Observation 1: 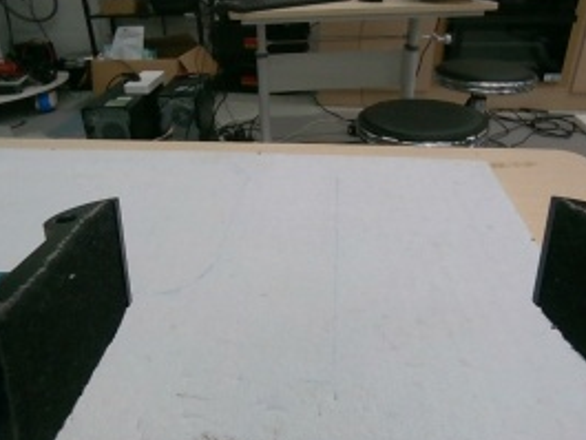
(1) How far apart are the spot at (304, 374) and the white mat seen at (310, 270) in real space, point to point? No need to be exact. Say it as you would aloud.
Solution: Three inches.
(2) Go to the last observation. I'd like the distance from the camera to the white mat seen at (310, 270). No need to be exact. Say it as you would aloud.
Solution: Eleven inches.
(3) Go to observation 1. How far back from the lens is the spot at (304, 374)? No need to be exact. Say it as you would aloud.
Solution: Eight inches.
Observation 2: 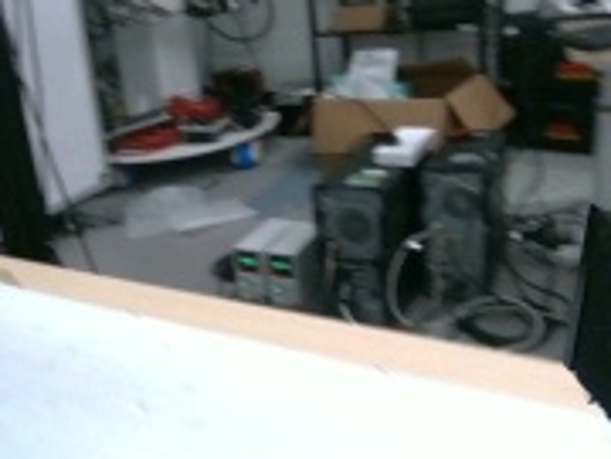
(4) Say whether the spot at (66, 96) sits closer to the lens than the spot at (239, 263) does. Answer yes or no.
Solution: No.
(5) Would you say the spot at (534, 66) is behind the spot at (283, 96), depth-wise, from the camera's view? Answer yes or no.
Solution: No.
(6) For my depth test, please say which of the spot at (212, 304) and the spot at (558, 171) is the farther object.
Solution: The spot at (558, 171).
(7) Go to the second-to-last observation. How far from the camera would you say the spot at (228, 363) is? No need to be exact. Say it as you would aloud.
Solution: Nine inches.
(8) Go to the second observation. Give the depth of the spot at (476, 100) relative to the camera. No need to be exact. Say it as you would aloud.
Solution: One hundred eight inches.
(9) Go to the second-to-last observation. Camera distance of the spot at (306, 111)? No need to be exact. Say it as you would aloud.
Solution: One hundred six inches.
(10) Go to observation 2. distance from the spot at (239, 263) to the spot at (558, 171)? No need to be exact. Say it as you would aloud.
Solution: Fifty-four inches.
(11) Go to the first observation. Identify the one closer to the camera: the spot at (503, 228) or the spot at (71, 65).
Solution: The spot at (503, 228).
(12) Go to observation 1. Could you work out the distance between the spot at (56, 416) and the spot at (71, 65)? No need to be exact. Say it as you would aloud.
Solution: One hundred thirty-seven inches.
